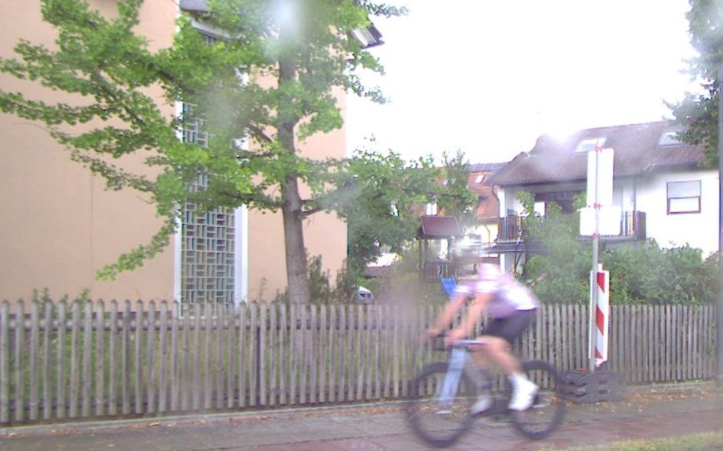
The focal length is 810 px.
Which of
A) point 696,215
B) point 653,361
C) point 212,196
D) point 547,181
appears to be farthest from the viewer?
point 547,181

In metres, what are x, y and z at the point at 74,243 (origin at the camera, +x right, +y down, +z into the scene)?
(-4.86, 0.31, 14.12)

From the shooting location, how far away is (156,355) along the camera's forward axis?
8.26 meters

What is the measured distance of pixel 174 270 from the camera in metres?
15.7

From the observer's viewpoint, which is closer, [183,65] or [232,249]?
[183,65]

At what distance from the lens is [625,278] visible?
11.5 metres

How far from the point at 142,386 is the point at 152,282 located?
808cm

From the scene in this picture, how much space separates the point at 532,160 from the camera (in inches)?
1512

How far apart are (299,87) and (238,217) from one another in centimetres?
892

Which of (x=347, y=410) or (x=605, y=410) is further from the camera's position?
(x=605, y=410)

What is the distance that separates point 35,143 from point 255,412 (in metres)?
7.85

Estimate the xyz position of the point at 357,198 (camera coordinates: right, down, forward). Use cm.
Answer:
(-4, -31, 1002)

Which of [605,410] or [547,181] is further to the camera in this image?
[547,181]

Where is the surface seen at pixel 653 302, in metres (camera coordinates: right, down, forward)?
(3.92, 0.99, 10.68)

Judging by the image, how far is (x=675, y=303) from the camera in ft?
35.5

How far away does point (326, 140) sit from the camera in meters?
19.2

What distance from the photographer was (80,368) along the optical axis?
8554mm

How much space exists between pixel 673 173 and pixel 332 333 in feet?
98.4

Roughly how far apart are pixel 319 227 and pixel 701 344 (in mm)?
9814

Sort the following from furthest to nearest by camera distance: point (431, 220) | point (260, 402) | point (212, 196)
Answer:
1. point (431, 220)
2. point (212, 196)
3. point (260, 402)

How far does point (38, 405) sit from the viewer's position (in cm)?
703

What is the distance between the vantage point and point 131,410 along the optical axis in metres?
7.42

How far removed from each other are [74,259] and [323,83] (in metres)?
7.33
